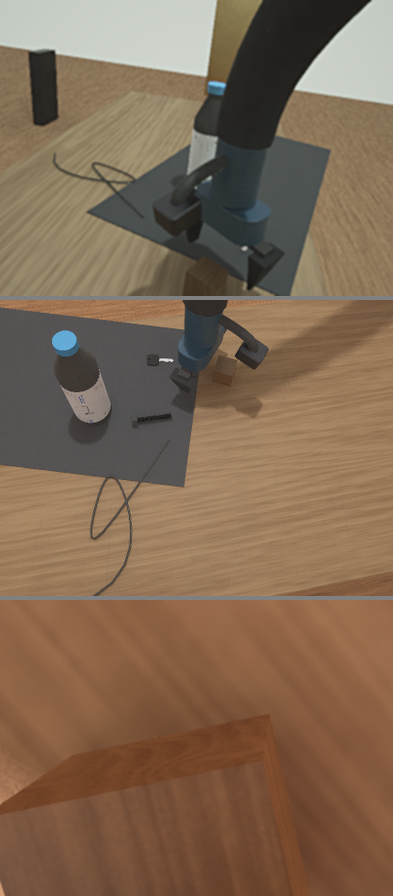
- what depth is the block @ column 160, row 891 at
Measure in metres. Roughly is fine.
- 0.08 m.
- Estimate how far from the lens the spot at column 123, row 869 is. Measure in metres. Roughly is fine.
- 0.08 m.
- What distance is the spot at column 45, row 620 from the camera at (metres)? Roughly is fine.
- 0.11 m.
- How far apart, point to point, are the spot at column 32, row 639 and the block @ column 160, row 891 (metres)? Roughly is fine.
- 0.05 m.
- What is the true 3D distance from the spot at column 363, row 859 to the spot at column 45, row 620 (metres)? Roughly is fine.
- 0.07 m.
